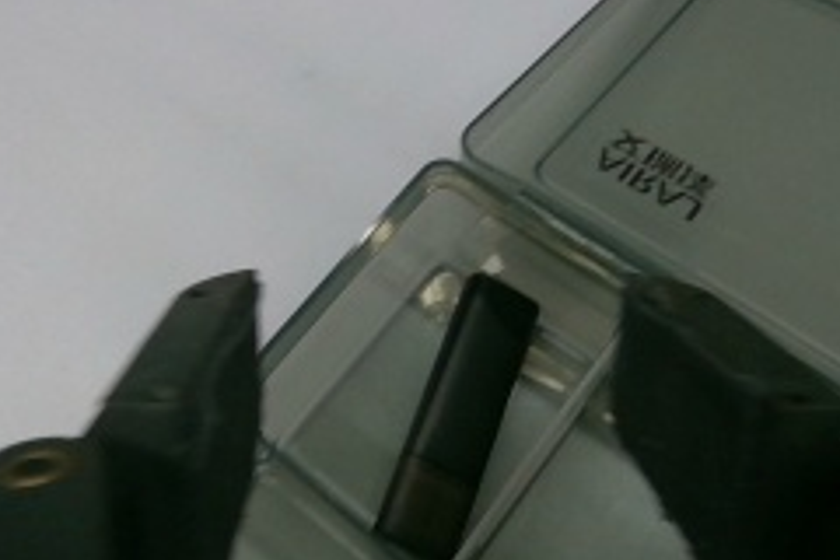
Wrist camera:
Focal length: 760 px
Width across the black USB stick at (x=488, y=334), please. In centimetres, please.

1.6 centimeters

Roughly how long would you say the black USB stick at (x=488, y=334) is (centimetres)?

6.0 centimeters

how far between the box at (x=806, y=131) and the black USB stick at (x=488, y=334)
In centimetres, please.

9.4 centimeters

